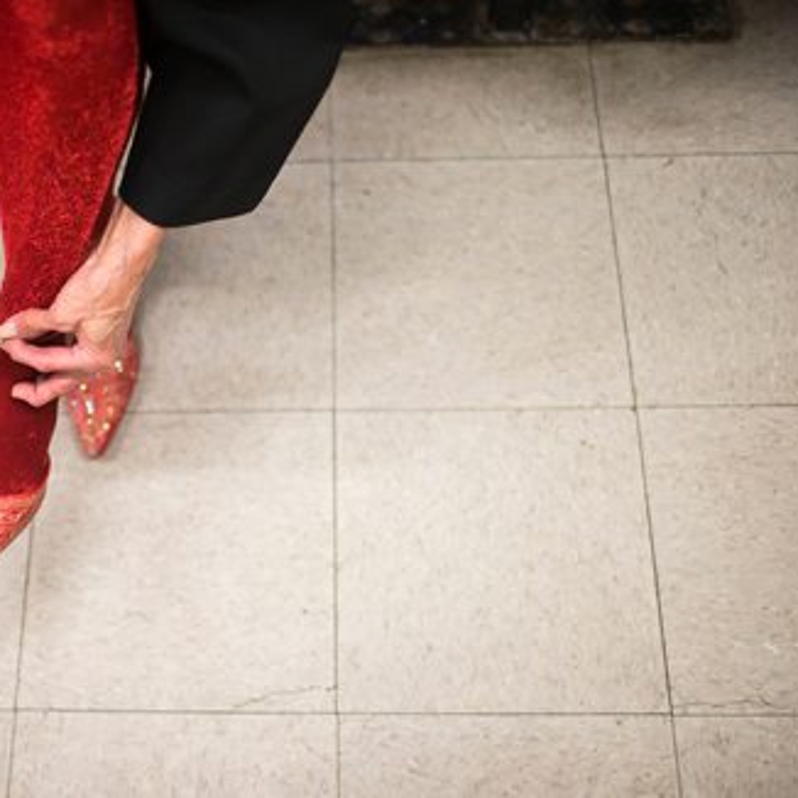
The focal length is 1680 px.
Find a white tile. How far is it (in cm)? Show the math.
Position in the image: (495, 564)
Edges: (339, 493), (659, 642)
Apparent span = sqrt((659 - 339)**2 + (642 - 493)**2) = 353 px
Actual span ~ 31.6 cm
Depth = focal length * actual span / apparent span = 1680 * 31.6 / 353 = 150.4 cm
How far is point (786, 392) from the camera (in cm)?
154.0
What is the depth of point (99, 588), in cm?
151.1
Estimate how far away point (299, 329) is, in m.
1.604
